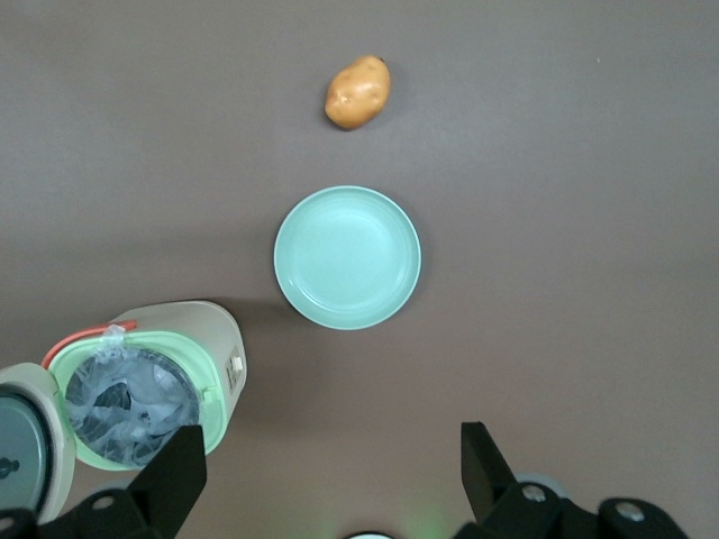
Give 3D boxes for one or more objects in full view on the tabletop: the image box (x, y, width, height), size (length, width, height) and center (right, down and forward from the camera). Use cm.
- turquoise plate: [274, 186, 147, 144], [19.6, 19.6, 1.8], [-1.6, -1.5, 60.9] cm

